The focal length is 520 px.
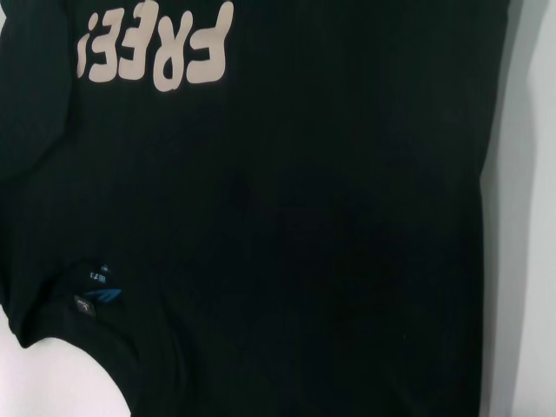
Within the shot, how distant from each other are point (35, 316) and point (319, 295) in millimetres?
260

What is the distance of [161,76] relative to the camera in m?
0.342

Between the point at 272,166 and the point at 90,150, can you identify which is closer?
the point at 272,166

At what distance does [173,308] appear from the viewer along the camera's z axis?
30.4 centimetres

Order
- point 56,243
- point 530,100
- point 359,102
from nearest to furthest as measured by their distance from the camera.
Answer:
point 530,100
point 359,102
point 56,243

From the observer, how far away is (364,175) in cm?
23.4

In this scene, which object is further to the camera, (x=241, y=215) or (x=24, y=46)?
(x=24, y=46)

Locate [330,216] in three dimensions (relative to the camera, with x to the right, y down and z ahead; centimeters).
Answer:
(2.2, 0.3, 24.3)

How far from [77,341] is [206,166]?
0.159 metres

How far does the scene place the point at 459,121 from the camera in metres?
0.209

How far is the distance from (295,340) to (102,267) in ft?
0.546

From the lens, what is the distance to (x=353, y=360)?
0.752ft

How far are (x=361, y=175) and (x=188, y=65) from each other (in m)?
0.149

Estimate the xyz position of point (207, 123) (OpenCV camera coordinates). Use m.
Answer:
(-0.044, -0.050, 0.307)

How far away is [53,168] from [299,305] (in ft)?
0.865

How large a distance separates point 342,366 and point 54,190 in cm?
28.3

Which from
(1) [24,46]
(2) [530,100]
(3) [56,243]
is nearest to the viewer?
(2) [530,100]

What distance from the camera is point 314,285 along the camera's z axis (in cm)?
24.5

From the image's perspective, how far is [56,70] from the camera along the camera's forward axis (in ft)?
1.416

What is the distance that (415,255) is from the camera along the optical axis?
216 millimetres

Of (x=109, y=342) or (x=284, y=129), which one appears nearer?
(x=284, y=129)

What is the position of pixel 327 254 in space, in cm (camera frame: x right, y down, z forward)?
(2.1, 2.0, 24.2)

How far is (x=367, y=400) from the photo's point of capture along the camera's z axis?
0.731 ft
